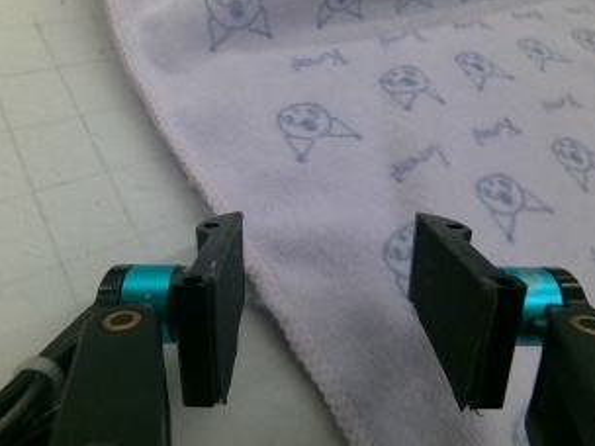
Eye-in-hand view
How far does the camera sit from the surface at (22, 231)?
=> 104 mm
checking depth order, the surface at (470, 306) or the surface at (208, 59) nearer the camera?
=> The surface at (470, 306)
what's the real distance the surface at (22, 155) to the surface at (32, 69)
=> 37 mm
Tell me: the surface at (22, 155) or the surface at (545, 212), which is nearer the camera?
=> The surface at (22, 155)
